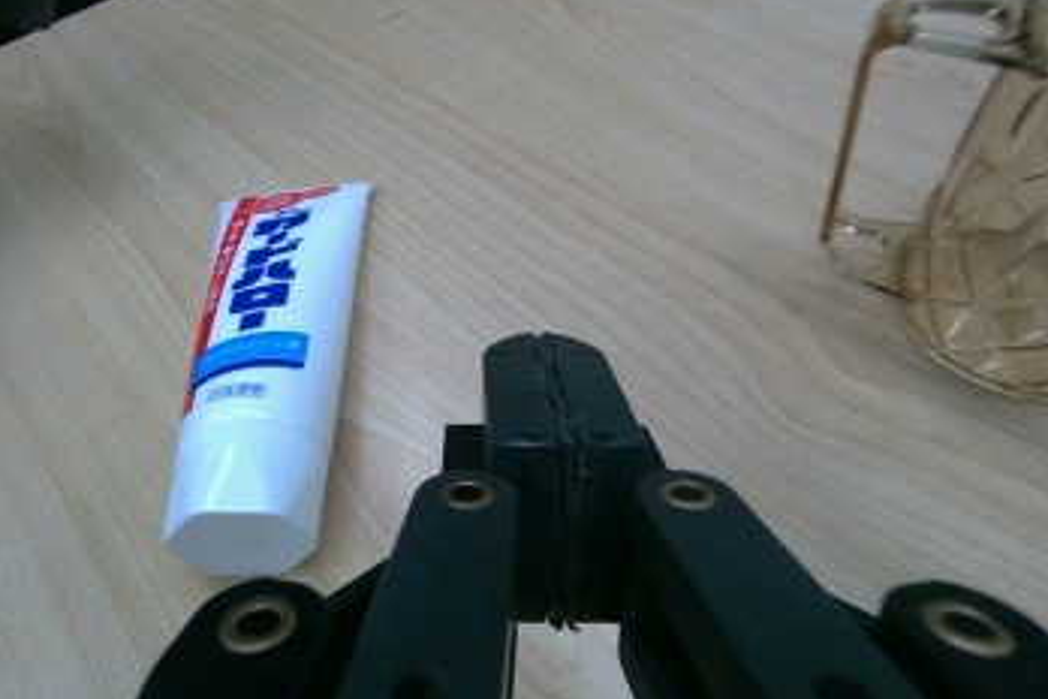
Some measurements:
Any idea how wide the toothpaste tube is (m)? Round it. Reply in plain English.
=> That'd be about 0.04 m.
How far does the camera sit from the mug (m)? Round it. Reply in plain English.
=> Estimated at 0.17 m.
